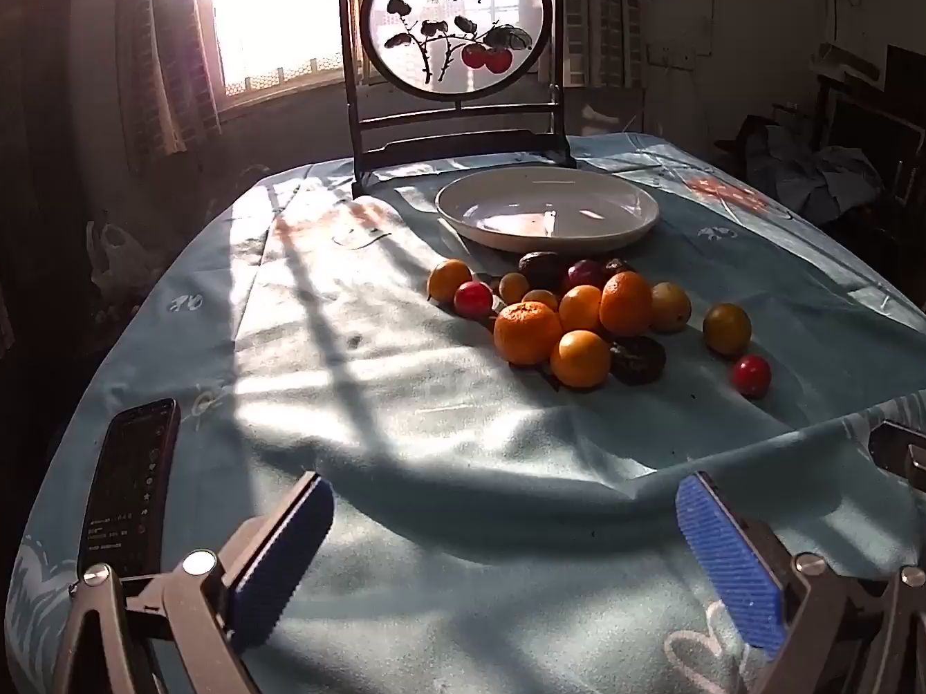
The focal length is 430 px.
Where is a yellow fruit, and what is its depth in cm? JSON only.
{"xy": [581, 356], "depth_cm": 26.0}
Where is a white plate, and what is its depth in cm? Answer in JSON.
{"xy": [521, 209], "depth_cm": 50.1}
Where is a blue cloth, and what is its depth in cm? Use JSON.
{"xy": [505, 627], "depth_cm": 14.7}
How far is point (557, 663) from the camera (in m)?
0.131
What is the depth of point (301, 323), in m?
0.339
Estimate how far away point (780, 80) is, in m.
1.128
